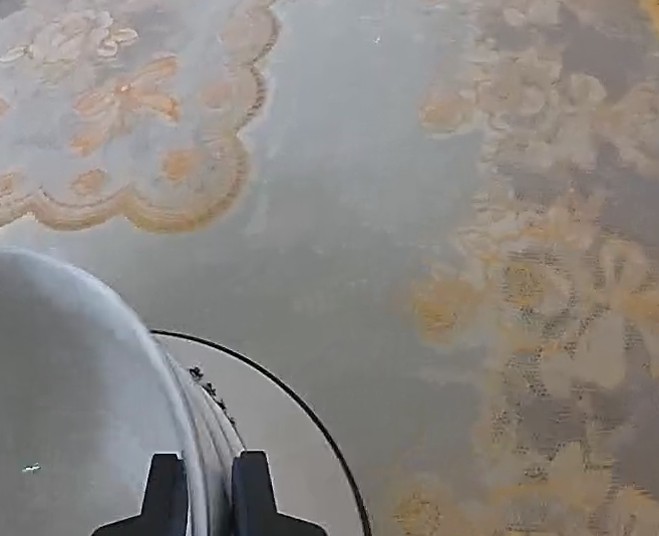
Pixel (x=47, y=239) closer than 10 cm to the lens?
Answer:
No.
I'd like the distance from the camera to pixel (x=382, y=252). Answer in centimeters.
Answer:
28.9 cm.
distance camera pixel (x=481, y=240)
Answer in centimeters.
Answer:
28.9 cm.
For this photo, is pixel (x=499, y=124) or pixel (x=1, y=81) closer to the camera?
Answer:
Pixel (x=499, y=124).
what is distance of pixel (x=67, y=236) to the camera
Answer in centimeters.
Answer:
30.7 cm.
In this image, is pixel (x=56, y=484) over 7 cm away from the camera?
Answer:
Yes.
